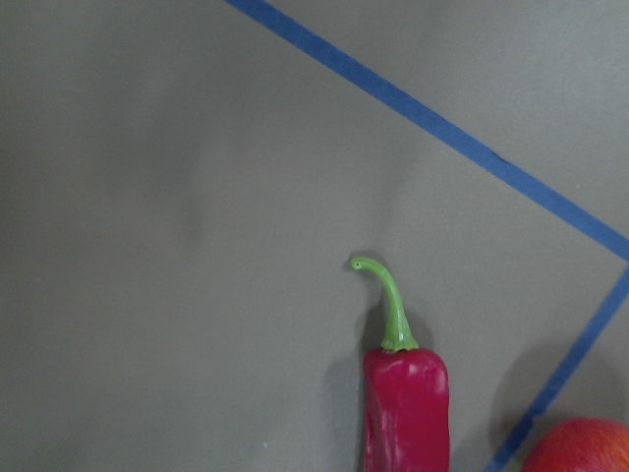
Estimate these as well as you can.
Input: does pixel (162, 355) sit further than 41 centimeters away from the lens
Output: No
Input: What's the camera depth reading for pixel (415, 417), in centimeters?
Output: 21.5
Input: Pixel (315, 175) — depth, in centimeters?
Output: 22.1
Input: Given 48 centimeters, is pixel (555, 41) nearer the camera than that?
Output: Yes
Input: Estimate the camera's range to pixel (425, 452). Report lengths in centimeters.
Output: 21.8
Input: Give an estimate of the distance between pixel (162, 355) and pixel (332, 285). Report lengths in centimeters.
Output: 9.4
Input: So how far away from us is pixel (582, 375) in this picture, in centimeters?
Output: 23.8
Input: Report the depth value at pixel (332, 285). Report lengths in centimeters.
Output: 23.1
